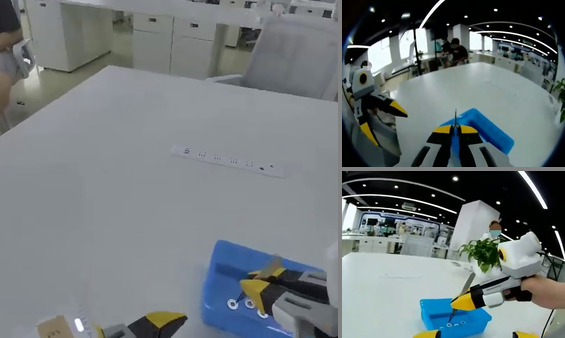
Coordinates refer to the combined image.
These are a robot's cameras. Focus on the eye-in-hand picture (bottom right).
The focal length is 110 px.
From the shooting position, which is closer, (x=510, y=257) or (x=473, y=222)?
(x=510, y=257)

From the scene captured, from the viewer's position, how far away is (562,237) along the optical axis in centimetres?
251.9

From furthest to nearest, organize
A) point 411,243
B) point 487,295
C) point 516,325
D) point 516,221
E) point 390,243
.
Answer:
1. point 516,221
2. point 390,243
3. point 411,243
4. point 516,325
5. point 487,295

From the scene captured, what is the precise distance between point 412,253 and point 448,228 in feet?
12.738

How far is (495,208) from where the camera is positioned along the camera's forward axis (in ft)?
11.269

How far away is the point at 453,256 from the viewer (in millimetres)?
3576

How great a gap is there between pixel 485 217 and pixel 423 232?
3043 millimetres

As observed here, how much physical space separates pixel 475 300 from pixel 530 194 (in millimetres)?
2878

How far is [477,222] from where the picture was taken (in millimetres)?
3188

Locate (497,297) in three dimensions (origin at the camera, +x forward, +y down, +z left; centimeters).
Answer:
(15.8, 6.7, -7.0)

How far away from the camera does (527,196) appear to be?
6.768 ft

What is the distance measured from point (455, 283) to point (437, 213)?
17.077 ft

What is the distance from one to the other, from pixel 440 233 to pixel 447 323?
511.9cm

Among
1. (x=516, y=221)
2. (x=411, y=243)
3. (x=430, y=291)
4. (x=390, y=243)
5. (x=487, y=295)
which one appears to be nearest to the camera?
(x=487, y=295)

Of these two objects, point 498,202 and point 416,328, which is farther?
point 498,202

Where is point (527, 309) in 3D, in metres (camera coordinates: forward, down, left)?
(0.418, 0.268, -0.363)

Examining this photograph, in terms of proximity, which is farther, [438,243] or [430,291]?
[438,243]

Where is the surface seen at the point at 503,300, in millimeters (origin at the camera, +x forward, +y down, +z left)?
(155, 73, -79)

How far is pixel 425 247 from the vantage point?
1.705m

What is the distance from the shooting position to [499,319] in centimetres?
32.0

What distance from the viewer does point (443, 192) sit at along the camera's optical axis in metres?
3.460

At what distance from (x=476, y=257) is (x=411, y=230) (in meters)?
4.831

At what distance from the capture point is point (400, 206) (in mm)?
4616
